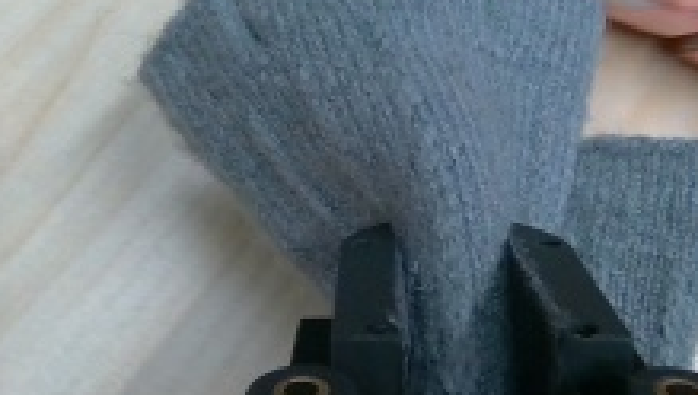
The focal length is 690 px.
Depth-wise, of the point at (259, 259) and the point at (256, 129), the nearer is the point at (256, 129).
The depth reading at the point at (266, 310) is fifteen centimetres.
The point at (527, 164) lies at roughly eleven centimetres from the camera.
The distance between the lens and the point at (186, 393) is fourteen centimetres.
